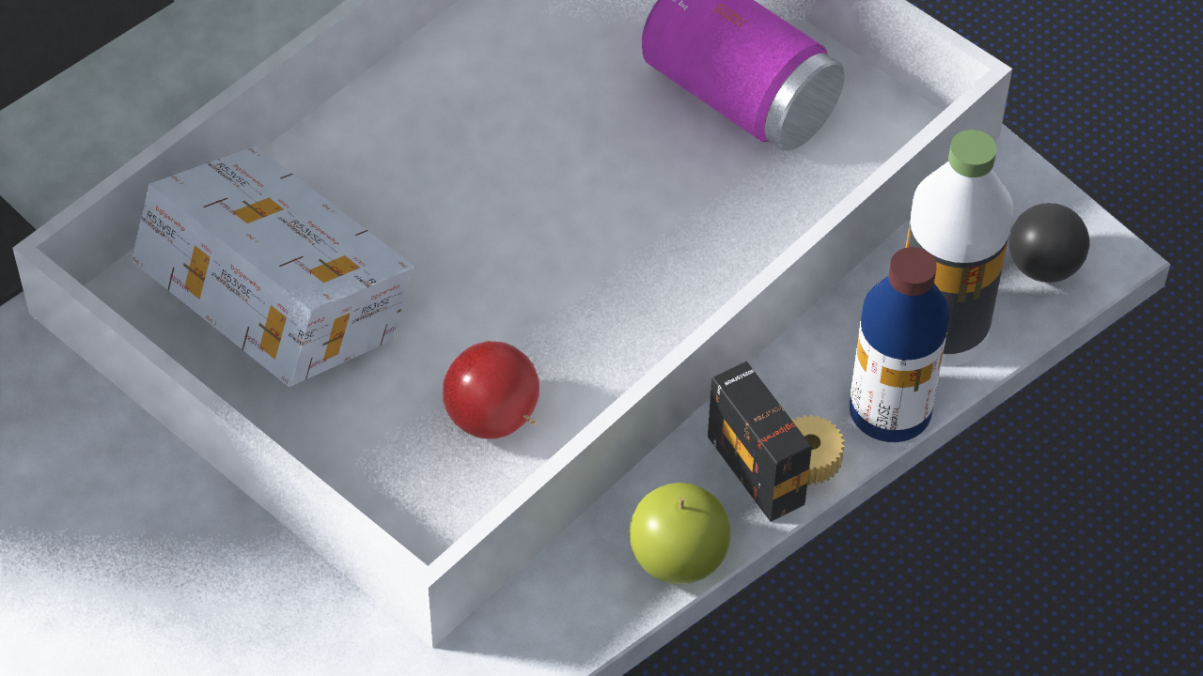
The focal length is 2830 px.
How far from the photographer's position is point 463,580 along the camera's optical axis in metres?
1.815

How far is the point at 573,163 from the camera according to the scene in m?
2.082

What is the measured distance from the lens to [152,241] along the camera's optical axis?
6.401 ft

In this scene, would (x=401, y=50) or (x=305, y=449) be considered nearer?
(x=305, y=449)

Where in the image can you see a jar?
[745, 66]

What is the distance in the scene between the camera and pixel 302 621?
1.850 metres

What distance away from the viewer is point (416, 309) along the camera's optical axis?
6.562 feet

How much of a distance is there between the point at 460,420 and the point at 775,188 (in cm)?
32.5

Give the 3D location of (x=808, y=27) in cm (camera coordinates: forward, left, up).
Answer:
(216.5, -15.9, 23.8)

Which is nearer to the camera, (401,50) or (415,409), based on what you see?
(415,409)

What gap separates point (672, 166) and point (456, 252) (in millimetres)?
176

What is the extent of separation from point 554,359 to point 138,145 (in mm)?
366

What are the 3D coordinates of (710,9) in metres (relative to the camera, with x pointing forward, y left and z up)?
(2.063, -0.079, 0.240)

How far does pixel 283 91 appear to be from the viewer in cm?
206.4

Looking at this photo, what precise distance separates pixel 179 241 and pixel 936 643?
122.6 cm

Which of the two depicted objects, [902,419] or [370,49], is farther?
[370,49]

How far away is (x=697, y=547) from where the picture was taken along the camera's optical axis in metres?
1.827

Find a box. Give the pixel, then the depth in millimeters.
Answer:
[272, 264], 1900 millimeters

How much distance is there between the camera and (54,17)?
1979mm
